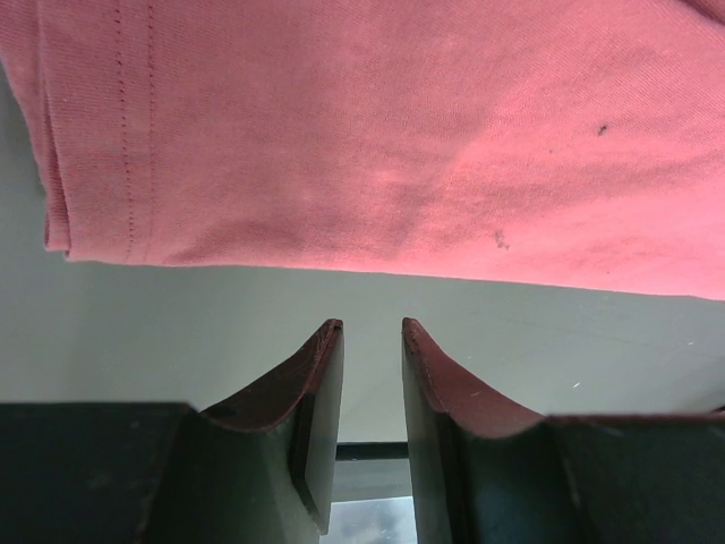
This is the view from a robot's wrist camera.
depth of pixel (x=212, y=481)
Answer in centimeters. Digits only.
4.3
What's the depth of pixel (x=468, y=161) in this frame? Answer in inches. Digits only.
5.7
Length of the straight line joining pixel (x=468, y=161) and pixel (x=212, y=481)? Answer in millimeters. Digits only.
127
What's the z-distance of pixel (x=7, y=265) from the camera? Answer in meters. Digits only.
0.154
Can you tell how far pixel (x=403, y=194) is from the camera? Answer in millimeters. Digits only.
150
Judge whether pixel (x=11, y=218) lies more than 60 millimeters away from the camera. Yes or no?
yes
